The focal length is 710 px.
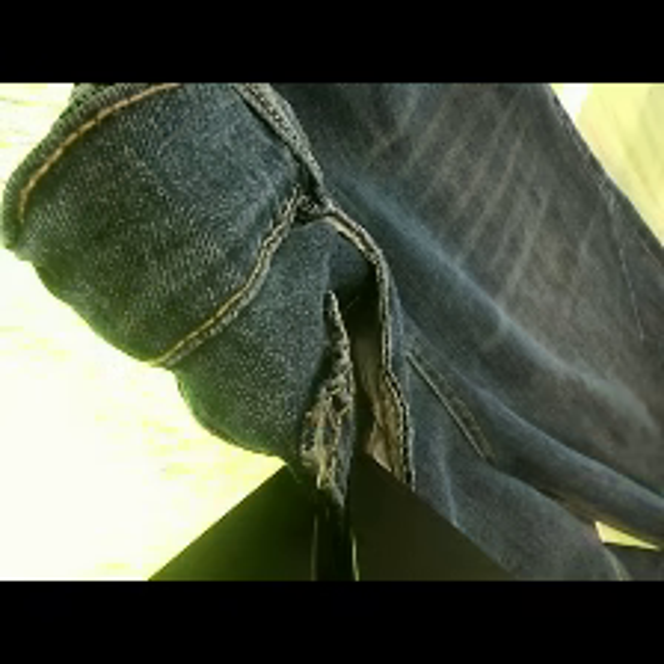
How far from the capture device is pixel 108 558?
0.269 metres

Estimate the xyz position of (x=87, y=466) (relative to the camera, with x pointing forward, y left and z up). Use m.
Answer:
(0.264, 0.083, -0.046)

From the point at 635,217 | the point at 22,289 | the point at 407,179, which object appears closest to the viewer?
the point at 22,289

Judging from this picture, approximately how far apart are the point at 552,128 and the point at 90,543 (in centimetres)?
37.2

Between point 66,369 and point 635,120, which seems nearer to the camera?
point 66,369

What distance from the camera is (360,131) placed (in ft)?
1.135

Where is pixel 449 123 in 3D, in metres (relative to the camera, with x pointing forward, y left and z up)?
(0.386, -0.075, 0.120)

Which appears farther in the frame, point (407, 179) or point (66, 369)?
point (407, 179)

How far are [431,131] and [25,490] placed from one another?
263mm

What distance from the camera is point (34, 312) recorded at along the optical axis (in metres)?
0.253

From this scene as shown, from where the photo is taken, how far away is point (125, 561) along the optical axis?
0.896 ft

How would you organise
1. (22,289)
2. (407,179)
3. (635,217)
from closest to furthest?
1. (22,289)
2. (407,179)
3. (635,217)

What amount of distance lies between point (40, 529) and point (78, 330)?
7.3 cm

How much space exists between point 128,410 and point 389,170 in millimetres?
179

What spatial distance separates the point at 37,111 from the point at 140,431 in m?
0.124

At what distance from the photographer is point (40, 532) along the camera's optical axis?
9.97 inches

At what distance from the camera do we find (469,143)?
398mm

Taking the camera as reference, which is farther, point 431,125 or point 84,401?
point 431,125

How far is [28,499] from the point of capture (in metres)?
0.251

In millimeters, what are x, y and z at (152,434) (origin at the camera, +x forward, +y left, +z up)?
(281, 62, -36)

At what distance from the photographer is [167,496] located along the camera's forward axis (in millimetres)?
284

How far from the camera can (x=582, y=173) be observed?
18.91 inches

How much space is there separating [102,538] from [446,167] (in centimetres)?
25.5
